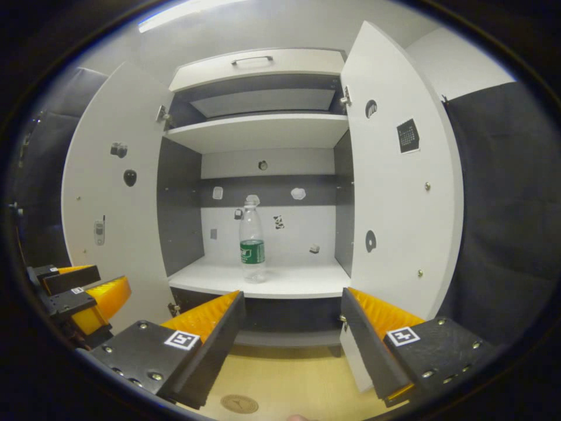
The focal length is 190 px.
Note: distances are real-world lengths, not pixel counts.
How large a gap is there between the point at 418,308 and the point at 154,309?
20.12 inches

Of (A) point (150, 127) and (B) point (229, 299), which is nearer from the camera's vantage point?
(B) point (229, 299)

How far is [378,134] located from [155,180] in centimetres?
48.5

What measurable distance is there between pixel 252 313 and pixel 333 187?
1.947ft

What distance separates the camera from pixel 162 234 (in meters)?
0.428

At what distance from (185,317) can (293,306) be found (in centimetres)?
63.1

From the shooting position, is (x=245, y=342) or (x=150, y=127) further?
(x=245, y=342)

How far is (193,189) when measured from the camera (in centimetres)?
61.1

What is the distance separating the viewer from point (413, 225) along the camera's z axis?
0.176m

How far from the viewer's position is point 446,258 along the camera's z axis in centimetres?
11.3

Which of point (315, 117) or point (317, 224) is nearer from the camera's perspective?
point (315, 117)

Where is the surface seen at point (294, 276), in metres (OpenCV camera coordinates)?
(0.038, 0.204, 0.479)

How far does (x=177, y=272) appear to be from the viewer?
18.49 inches

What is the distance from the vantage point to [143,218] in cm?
33.7

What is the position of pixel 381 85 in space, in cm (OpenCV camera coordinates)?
(14.9, -21.7, 19.0)

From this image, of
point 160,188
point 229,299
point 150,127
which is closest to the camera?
point 229,299

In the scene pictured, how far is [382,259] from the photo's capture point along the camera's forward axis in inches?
9.89

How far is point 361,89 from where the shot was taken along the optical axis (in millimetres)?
264

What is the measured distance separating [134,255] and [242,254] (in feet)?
0.886

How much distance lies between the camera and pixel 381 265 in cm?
25.1

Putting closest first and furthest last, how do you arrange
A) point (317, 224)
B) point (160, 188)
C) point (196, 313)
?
point (196, 313) → point (160, 188) → point (317, 224)

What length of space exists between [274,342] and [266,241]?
0.401 meters

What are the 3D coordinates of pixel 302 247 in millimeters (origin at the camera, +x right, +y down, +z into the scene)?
(77, 147, 651)
